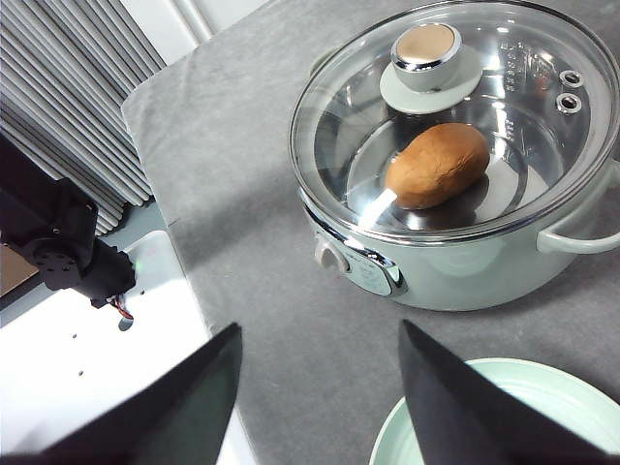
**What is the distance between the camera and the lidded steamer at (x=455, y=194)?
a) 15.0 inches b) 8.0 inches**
a

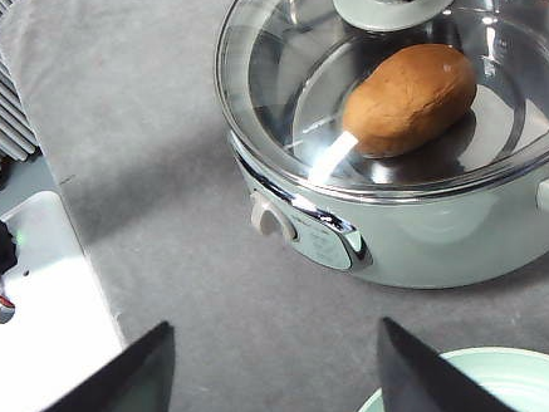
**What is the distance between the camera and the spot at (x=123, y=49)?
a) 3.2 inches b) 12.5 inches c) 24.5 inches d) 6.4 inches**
c

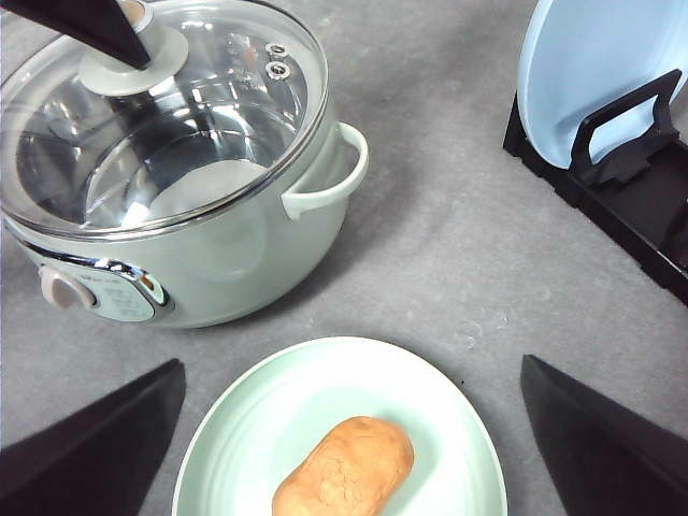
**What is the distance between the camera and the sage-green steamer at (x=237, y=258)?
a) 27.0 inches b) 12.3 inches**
b

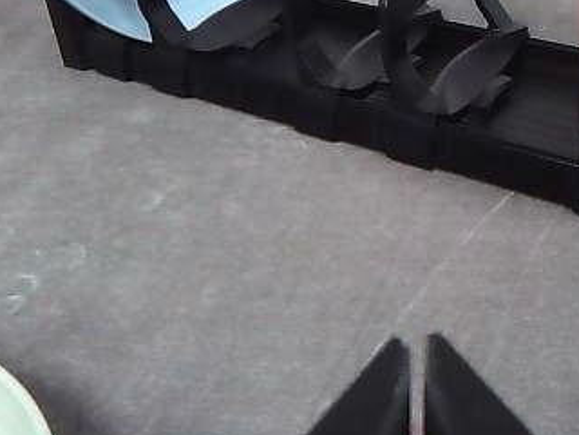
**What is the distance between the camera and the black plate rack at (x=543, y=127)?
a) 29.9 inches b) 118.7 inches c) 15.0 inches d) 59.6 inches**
c

